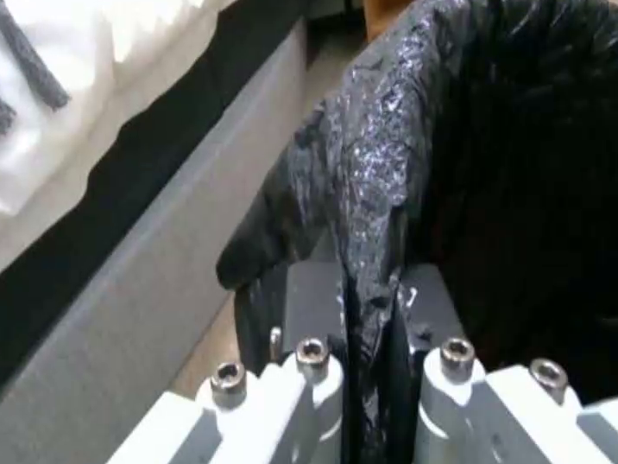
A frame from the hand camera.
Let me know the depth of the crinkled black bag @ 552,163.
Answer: 187 millimetres
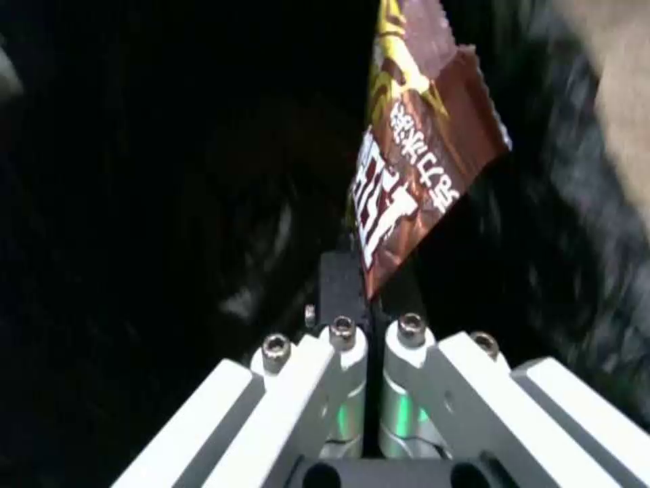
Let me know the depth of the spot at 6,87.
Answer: 128 millimetres
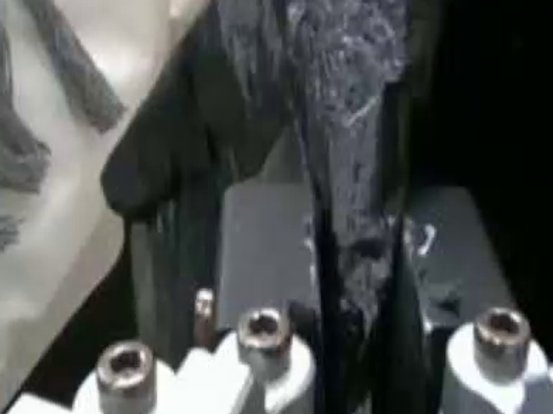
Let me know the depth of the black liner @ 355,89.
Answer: 103 millimetres
